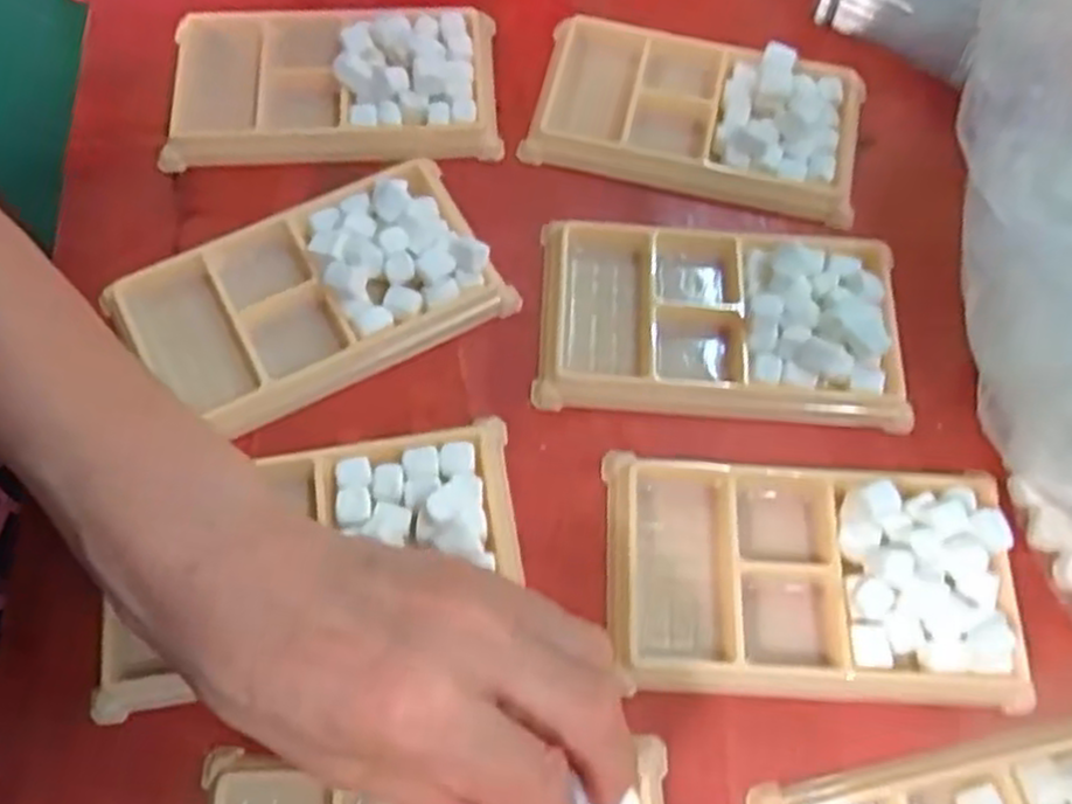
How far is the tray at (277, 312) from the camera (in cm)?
32.1
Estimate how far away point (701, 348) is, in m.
0.311
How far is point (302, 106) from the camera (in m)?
0.356
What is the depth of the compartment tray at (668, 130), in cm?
35.6
